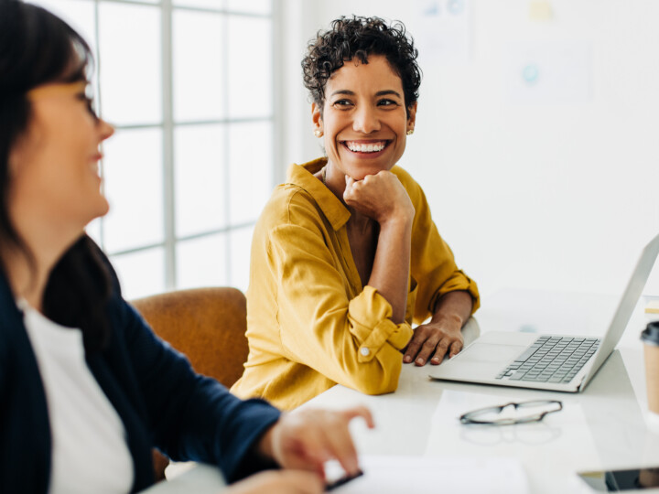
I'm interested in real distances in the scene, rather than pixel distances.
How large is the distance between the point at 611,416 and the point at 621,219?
2.08 meters

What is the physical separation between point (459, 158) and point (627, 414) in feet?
7.34

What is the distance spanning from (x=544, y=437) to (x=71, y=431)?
2.03 feet

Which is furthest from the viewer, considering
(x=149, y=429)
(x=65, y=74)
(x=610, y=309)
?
(x=610, y=309)

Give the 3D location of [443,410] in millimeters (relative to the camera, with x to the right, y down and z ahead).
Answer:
(175, 251, 1183)

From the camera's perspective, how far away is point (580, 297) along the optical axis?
2.01 metres

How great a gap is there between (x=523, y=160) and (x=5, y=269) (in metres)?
2.64

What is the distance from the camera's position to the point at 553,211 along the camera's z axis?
3.17m

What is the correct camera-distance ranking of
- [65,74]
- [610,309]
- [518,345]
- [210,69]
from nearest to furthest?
1. [65,74]
2. [518,345]
3. [610,309]
4. [210,69]

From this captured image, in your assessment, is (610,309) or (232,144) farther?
(232,144)

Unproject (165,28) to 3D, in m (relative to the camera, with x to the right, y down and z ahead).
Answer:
(-0.56, -0.75, 2.64)

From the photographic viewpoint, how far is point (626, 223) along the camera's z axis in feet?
10.0

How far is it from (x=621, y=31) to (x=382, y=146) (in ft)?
5.68

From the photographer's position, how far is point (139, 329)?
1.11 m

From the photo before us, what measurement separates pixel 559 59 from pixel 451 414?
7.49 ft

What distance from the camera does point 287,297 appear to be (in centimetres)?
144

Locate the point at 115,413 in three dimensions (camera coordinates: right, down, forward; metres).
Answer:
(-0.27, 0.21, 0.96)

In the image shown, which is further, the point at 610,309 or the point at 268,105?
the point at 268,105

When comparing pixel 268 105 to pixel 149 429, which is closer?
pixel 149 429

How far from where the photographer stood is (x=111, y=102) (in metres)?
2.43

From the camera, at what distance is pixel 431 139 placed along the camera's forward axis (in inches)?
131

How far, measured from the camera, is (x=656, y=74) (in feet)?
9.65

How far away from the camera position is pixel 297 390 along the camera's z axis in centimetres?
151
